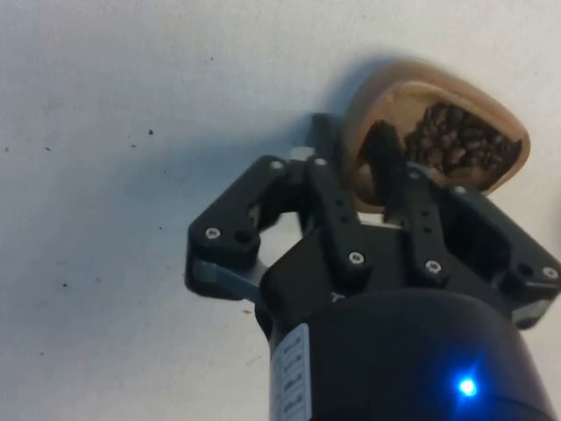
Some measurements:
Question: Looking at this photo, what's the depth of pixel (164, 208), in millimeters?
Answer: I'd estimate 282 mm.

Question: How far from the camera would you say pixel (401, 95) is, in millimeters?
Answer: That's 237 mm.

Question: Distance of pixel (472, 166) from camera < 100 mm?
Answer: No

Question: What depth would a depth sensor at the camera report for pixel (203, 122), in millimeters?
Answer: Pixel (203, 122) sits about 252 mm away.

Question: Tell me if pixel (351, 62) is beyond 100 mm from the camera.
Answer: Yes

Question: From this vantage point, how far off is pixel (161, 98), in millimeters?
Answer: 243 mm from the camera.

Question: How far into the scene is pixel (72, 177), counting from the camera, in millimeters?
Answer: The camera is 264 mm from pixel (72, 177).

